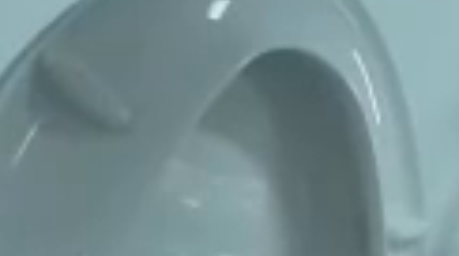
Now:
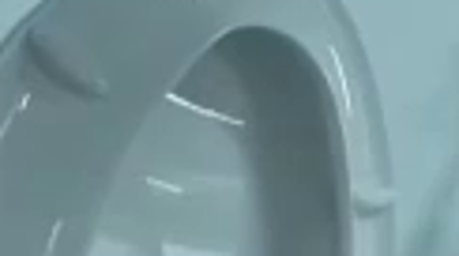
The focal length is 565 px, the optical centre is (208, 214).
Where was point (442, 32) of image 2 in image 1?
[455, 46]
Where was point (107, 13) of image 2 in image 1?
[128, 34]
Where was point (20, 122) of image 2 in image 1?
[31, 155]
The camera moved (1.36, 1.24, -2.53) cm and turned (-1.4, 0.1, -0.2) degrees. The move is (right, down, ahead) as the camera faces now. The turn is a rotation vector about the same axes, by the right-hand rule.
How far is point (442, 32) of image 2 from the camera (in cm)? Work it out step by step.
Match in image 1: (455, 46)
Lens distortion: too large to triangulate
Depth ~ 87.8 cm
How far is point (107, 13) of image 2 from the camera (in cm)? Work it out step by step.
Match in image 1: (128, 34)
Lens distortion: too large to triangulate
Depth ~ 25.7 cm
